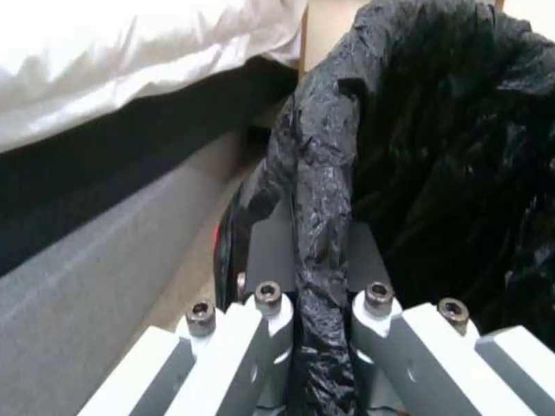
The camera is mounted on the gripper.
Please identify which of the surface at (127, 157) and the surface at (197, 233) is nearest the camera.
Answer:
The surface at (127, 157).
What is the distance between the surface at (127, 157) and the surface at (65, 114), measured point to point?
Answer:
6 inches.
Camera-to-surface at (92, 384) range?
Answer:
19 inches.
